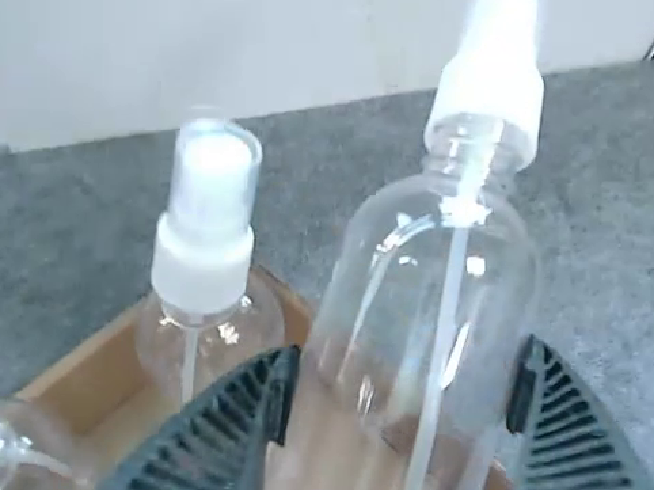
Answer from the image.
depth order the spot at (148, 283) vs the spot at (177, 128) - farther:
spot at (177, 128)
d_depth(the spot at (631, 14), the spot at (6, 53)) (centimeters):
6.8
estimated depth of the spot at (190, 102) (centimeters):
32.8
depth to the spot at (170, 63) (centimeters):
30.6
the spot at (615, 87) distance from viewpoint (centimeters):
37.0
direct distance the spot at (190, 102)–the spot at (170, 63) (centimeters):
2.6
